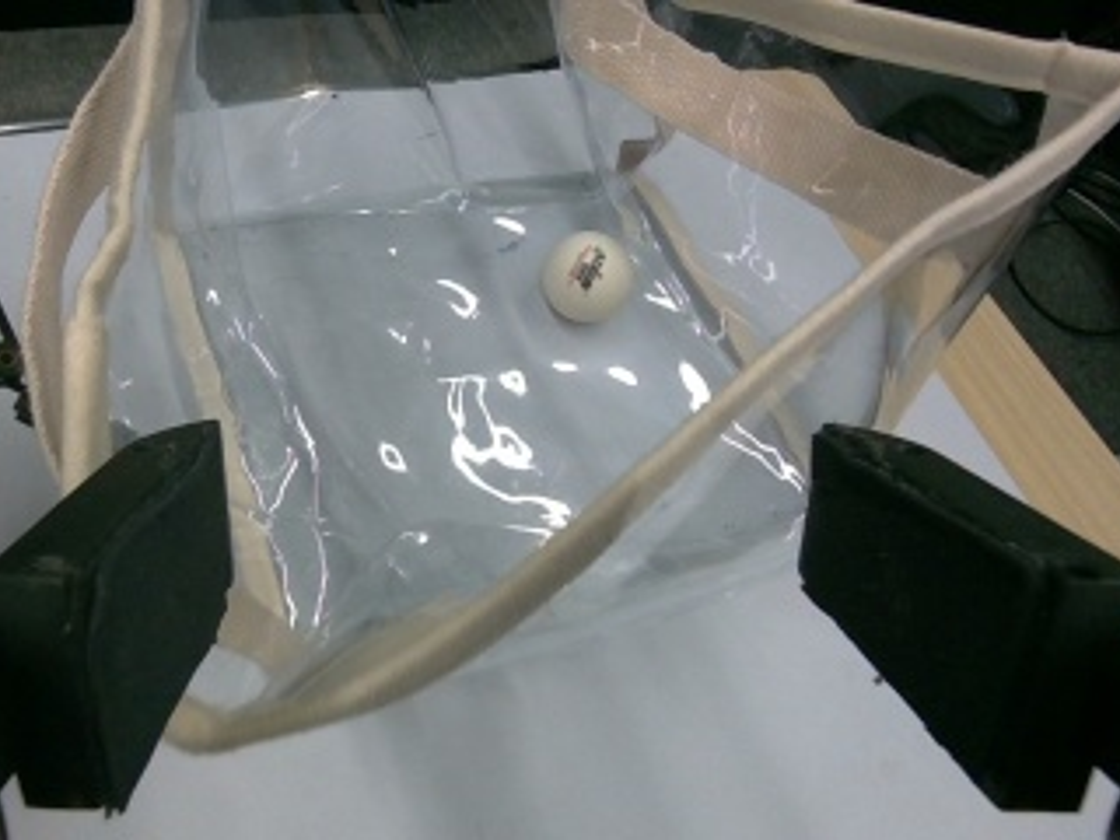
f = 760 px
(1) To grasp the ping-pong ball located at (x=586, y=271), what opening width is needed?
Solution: Probably around 4.2 centimetres.
